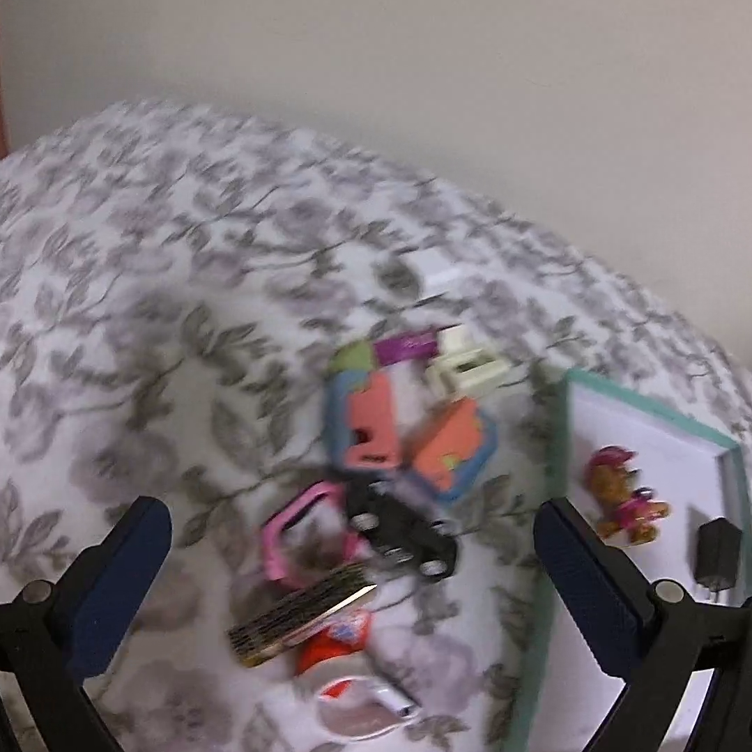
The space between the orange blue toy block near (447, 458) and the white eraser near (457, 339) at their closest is 4.0 centimeters.
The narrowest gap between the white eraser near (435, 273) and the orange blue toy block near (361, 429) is 9.8 centimeters.
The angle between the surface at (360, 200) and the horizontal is 0°.
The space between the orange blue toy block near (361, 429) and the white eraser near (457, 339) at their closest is 4.9 centimeters.
